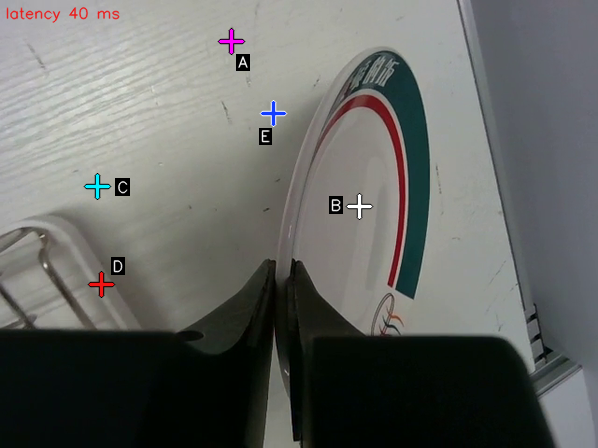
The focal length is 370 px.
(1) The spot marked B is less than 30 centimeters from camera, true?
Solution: yes
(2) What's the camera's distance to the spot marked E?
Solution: 24.2 centimeters
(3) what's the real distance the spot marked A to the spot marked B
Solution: 13.0 centimeters
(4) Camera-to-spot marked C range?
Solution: 21.9 centimeters
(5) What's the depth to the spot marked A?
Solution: 22.4 centimeters
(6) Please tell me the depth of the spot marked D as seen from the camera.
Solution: 23.1 centimeters
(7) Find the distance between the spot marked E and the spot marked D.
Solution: 15.7 centimeters
